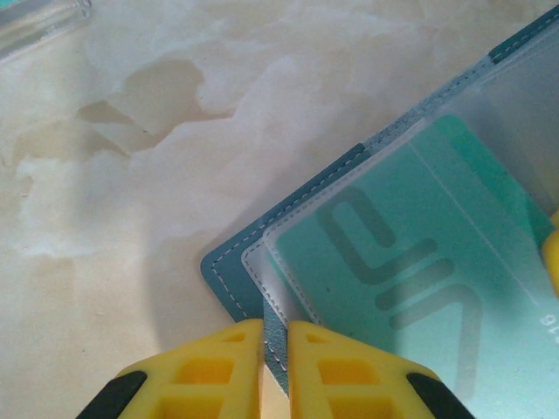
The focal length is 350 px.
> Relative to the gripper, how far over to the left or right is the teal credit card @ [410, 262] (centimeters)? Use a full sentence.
Compared with the fingertips, the teal credit card @ [410, 262] sits off to the side by 4.6 cm to the right.
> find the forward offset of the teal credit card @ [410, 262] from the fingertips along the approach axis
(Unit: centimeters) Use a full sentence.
Projected onto the approach axis, the distance from the fingertips to the teal credit card @ [410, 262] comes to 2.8 cm.
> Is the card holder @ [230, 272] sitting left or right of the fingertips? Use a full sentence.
The side of the gripper that the card holder @ [230, 272] is on is the left.
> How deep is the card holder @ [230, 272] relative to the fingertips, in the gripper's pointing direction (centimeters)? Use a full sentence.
To be level with the card holder @ [230, 272], the gripper must still advance 1.1 cm.
